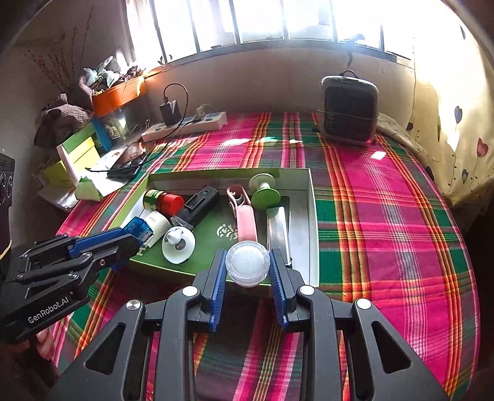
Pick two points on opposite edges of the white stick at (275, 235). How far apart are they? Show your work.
Physical size: about 2.1 cm
Edge pixels: (267, 236), (287, 234)
Size in the image = sqrt((287 - 267)^2 + (236 - 234)^2) = 20 px
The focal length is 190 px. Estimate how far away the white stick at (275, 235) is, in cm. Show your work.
Distance = focal length * physical size / size in the image = 190 * 2.1 / 20 = 19.9 cm
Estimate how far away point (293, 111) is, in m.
0.490
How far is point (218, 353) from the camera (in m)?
0.124
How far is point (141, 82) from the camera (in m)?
0.502
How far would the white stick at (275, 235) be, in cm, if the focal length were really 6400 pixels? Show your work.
Distance = focal length * physical size / size in the image = 6400 * 2.1 / 20 = 672.0 cm
